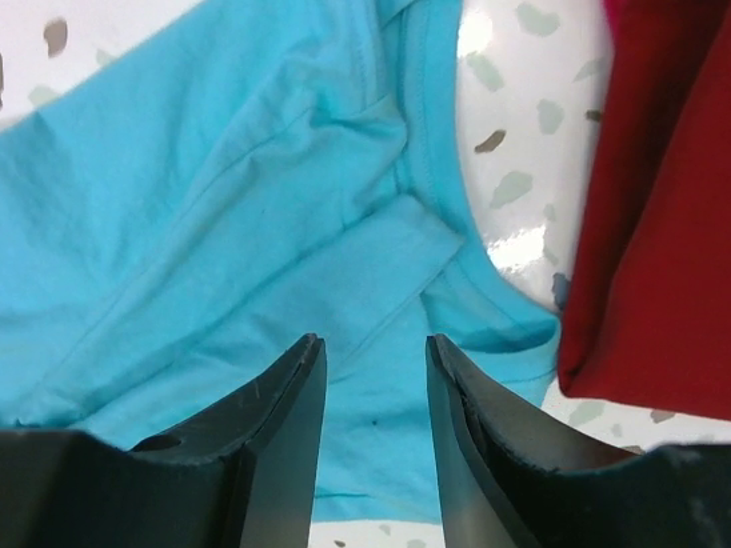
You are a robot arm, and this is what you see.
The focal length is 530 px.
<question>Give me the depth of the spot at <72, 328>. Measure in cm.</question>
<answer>23.9 centimeters or so.</answer>
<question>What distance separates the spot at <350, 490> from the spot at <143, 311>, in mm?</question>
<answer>Around 132 millimeters.</answer>
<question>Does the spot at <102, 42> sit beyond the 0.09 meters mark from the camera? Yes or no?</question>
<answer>yes</answer>
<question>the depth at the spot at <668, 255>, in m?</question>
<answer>It's 0.187 meters away.</answer>
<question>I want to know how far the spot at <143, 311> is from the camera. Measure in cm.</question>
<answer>Close to 23.5 centimeters.</answer>
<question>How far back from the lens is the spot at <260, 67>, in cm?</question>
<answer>Close to 21.0 centimeters.</answer>
